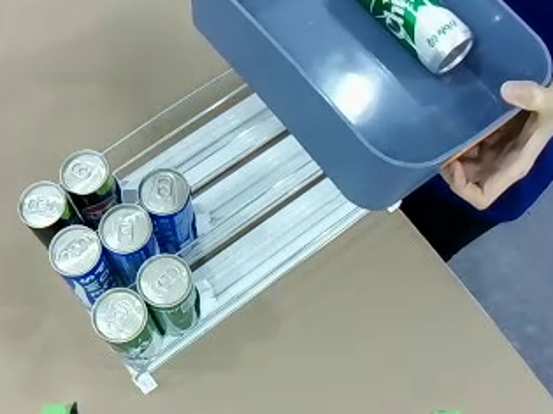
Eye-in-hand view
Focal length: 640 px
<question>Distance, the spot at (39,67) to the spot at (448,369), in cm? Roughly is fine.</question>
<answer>They're about 67 centimetres apart.</answer>
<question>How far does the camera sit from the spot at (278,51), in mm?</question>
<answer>It's roughly 457 millimetres from the lens.</answer>
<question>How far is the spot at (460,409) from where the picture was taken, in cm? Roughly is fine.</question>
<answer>Estimated at 67 centimetres.</answer>
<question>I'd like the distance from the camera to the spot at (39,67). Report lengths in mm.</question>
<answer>That's 829 millimetres.</answer>
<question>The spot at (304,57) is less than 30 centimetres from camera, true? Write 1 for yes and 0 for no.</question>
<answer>0</answer>
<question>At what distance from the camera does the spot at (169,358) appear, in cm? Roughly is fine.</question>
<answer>It's about 68 centimetres away.</answer>
